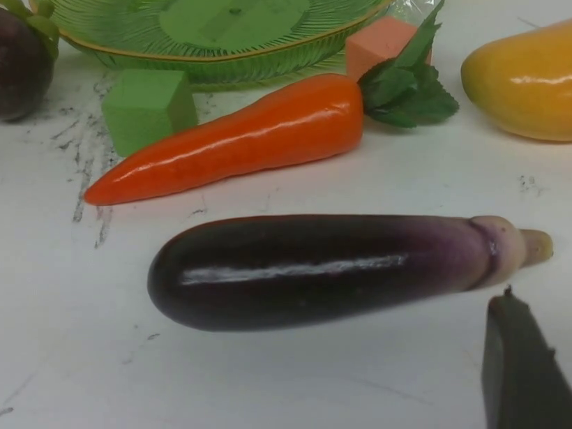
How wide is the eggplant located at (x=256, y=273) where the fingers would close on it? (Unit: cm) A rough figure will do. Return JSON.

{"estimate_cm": 4}

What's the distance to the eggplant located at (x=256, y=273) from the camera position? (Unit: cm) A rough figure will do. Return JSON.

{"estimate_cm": 24}

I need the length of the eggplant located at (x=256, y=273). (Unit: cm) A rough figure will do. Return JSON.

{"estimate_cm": 17}

